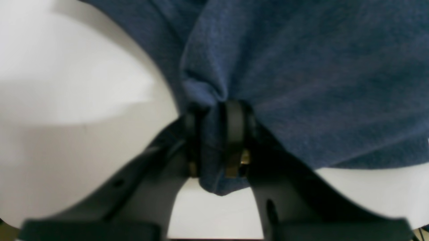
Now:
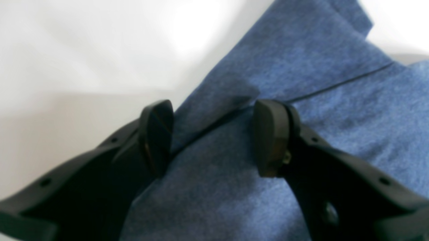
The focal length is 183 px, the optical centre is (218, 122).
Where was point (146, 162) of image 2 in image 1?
on the gripper
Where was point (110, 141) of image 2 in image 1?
on the gripper
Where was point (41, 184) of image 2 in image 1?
on the gripper
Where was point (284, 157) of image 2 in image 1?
on the gripper
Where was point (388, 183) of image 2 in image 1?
on the gripper
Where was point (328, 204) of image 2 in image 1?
on the gripper
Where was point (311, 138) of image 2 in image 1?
on the gripper
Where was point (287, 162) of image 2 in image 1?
on the gripper
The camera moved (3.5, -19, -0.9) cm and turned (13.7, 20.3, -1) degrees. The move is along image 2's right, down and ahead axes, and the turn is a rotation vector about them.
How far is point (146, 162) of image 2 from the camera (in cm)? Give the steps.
Same point in image 1: it moves with the camera, so can't triangulate
Depth by eye ≈ 8.5 cm
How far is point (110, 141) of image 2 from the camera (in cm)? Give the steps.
Same point in image 1: it moves with the camera, so can't triangulate
Depth by eye ≈ 7.7 cm
